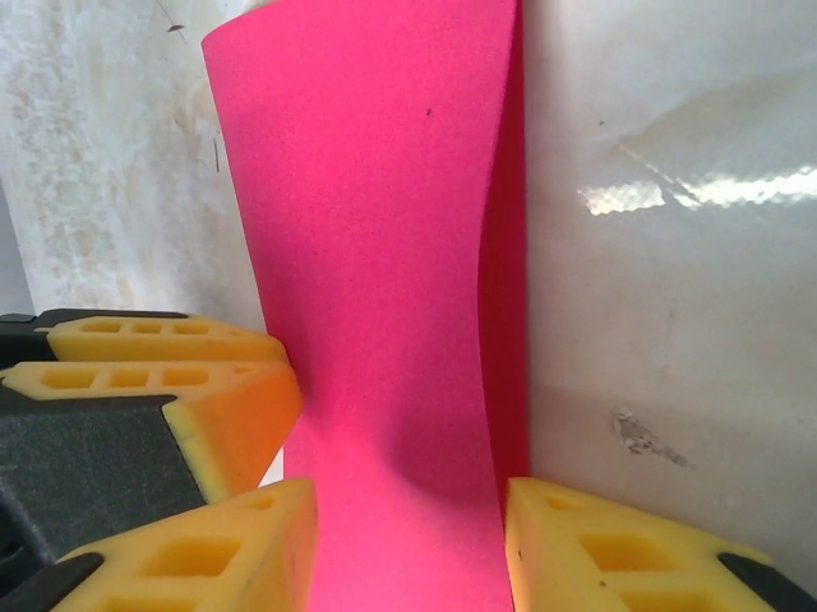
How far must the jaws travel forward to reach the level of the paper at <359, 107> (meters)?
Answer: 0.044
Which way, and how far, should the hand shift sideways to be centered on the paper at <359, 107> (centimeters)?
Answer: 1.1 left
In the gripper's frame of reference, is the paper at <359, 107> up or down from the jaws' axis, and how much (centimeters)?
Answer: 6.5 up
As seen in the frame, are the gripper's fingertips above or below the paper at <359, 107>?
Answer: below
